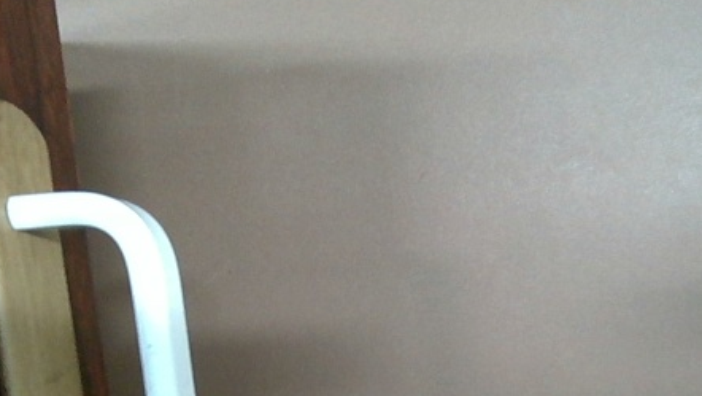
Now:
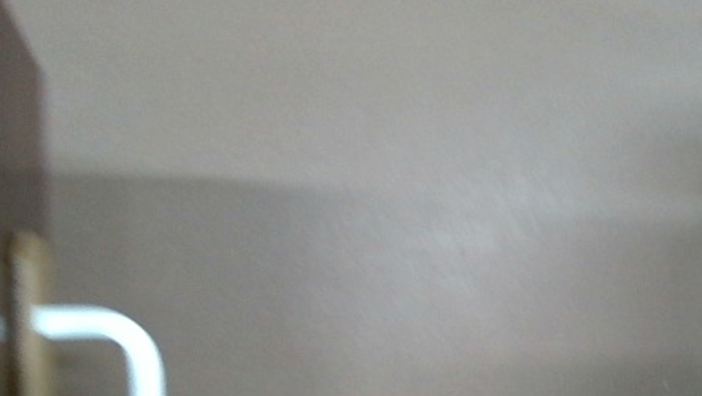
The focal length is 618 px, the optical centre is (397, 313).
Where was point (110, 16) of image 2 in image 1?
out of view
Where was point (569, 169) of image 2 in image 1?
out of view
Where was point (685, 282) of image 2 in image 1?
out of view
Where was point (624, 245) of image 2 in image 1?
out of view
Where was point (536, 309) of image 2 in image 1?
out of view
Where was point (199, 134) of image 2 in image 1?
out of view
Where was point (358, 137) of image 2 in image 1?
out of view
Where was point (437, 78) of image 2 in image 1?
out of view
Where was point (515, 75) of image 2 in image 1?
out of view
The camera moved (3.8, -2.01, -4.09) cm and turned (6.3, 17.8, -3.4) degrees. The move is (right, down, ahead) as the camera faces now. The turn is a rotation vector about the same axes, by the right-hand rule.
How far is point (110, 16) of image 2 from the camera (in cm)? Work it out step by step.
In image 1: out of view, so can't triangulate
Depth ~ 31.1 cm
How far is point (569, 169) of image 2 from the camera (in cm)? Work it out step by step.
In image 1: out of view, so can't triangulate
Depth ~ 38.1 cm
